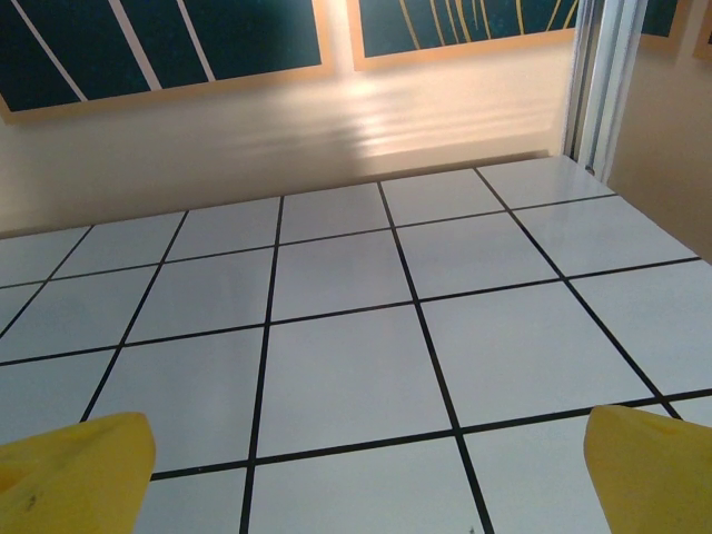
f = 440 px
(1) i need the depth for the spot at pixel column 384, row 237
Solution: ~14.3 inches.
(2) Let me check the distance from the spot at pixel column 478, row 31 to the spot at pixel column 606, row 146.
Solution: ~7.0 inches.
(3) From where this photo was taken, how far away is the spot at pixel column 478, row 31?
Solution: ~16.7 inches.
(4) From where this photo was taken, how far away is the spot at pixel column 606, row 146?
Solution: ~17.9 inches.
